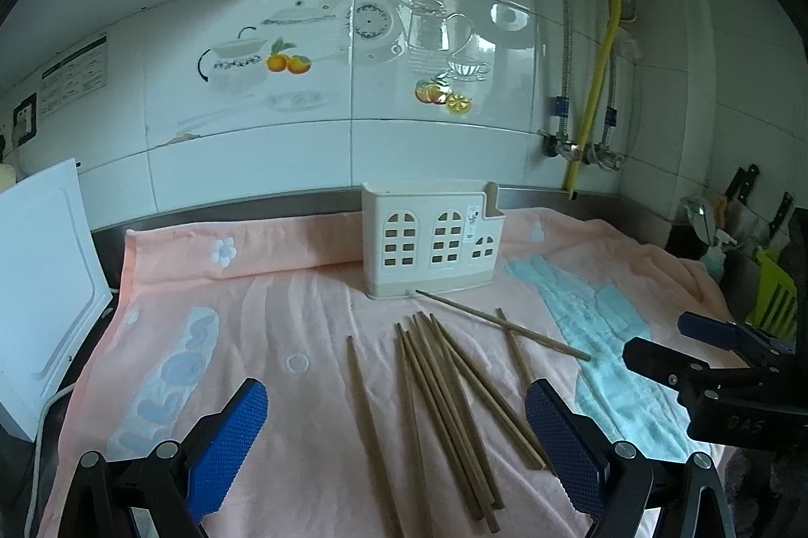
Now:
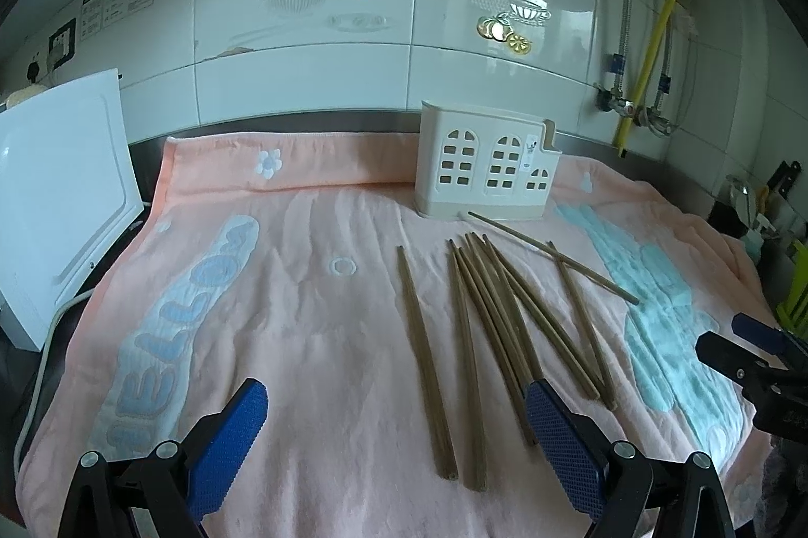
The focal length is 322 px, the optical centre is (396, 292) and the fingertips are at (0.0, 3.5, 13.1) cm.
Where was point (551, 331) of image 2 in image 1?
[495, 407]
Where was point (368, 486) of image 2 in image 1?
out of view
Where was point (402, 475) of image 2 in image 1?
out of view
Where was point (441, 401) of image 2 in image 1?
[390, 487]
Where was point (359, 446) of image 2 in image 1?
[321, 531]
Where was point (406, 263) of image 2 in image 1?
[355, 353]
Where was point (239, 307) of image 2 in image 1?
[207, 407]
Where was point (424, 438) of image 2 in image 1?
[376, 522]
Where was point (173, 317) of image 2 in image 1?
[150, 416]
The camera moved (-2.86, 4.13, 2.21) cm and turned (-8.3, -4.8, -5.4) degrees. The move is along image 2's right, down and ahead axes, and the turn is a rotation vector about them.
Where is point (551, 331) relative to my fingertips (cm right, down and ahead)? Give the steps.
Same point in image 1: (495, 407)
Lens distortion: too large to triangulate
Depth: about 25.2 cm
Right of the camera: about 13.3 cm
Down from the camera: about 3.4 cm
Offset = (right, down, depth) - fingertips = (13.3, 3.4, 25.2) - (0.0, 3.5, 13.1) = (13.3, -0.1, 12.1) cm
Between the fingers? no
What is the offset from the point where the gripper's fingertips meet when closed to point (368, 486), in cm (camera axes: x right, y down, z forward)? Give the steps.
Same point in image 1: out of view, so can't triangulate
Depth: about 15.7 cm
Right of the camera: about -1.6 cm
Down from the camera: about 11.0 cm
Offset = (right, down, depth) - fingertips = (-1.6, 11.0, 15.7) - (0.0, 3.5, 13.1) = (-1.6, 7.5, 2.6) cm
Between the fingers? no
